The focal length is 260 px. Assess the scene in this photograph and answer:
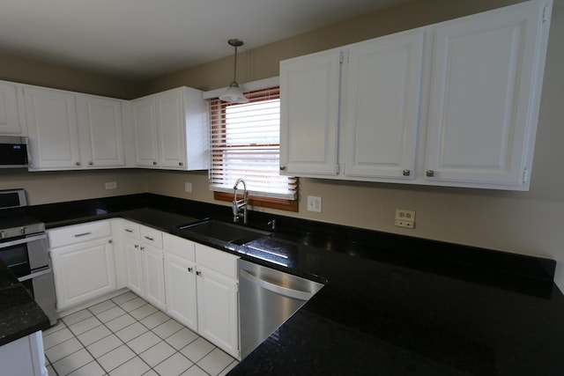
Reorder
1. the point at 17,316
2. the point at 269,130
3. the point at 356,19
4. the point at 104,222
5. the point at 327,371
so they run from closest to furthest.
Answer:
the point at 327,371, the point at 17,316, the point at 356,19, the point at 269,130, the point at 104,222

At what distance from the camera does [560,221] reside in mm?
1258

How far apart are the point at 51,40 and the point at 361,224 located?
9.30ft

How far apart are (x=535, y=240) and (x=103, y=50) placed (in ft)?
11.2

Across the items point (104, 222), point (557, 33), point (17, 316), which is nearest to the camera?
point (17, 316)

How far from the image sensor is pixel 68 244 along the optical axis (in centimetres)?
238

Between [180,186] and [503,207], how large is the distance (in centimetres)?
291

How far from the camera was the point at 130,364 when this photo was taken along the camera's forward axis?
1870 millimetres

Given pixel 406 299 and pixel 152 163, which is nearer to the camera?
pixel 406 299

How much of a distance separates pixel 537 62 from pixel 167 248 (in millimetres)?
2529

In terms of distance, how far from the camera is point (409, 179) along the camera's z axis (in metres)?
1.34

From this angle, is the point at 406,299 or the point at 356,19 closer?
the point at 406,299

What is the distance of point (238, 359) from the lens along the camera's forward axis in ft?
6.11

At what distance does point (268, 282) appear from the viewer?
153 centimetres

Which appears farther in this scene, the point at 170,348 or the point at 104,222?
the point at 104,222

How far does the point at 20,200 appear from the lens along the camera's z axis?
2471 millimetres

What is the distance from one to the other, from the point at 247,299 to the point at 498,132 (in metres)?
1.61

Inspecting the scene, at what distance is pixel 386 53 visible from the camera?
4.41ft

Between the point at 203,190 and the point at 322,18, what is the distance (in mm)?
1937

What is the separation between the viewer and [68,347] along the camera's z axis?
6.70ft

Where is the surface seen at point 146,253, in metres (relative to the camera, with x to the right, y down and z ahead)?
(-1.27, 0.61, 2.44)

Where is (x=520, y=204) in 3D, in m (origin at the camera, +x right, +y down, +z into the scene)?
(1.23, 0.09, 1.34)

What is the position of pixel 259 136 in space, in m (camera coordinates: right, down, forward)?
(-0.20, -0.44, 2.25)
